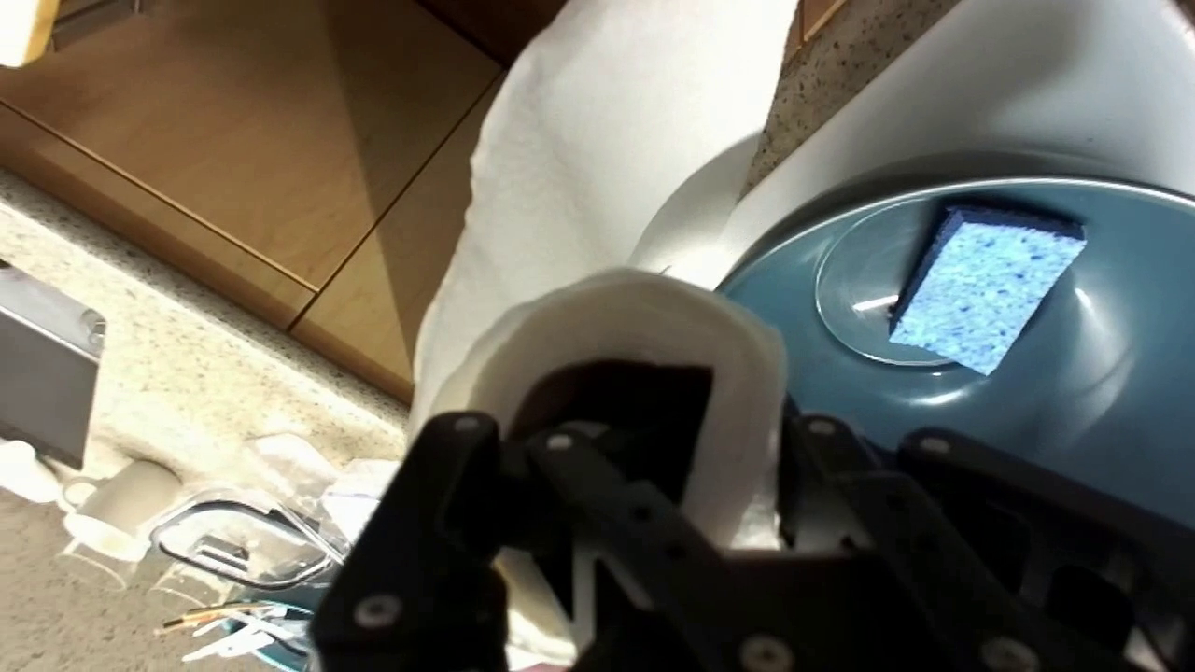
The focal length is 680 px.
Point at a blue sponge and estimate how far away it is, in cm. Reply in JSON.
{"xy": [993, 264], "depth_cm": 38.0}
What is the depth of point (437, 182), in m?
0.946
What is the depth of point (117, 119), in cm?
72.2
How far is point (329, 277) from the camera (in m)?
0.762
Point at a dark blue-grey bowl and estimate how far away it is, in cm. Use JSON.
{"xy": [1080, 404], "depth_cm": 40.8}
